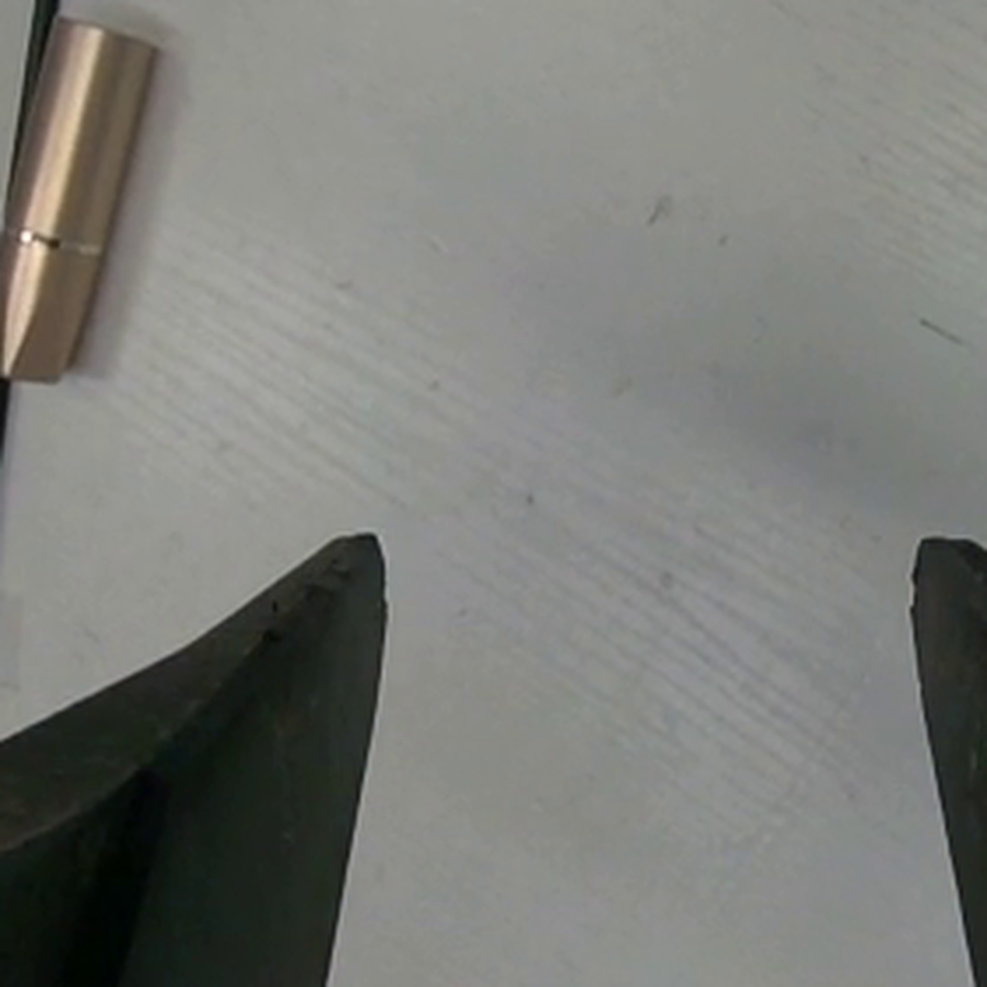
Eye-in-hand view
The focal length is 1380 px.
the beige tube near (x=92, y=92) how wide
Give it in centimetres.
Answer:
2.1 centimetres
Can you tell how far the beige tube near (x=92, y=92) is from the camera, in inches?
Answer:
11.5 inches
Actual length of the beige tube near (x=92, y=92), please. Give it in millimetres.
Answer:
78 millimetres
